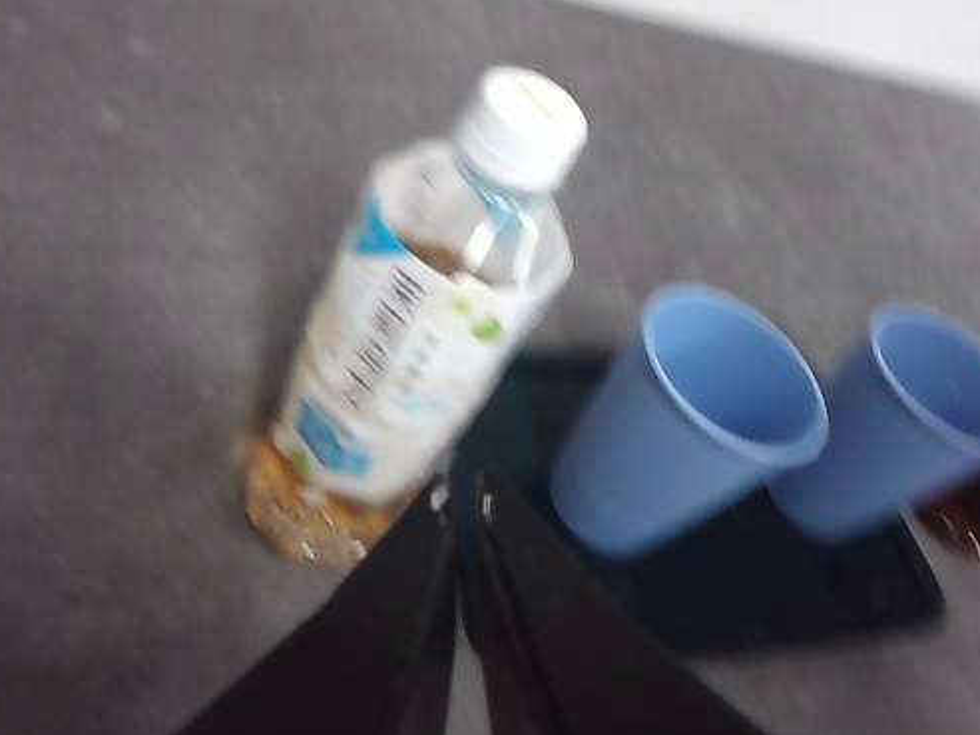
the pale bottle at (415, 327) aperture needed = 0.065 m
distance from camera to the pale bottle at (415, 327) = 0.264 m
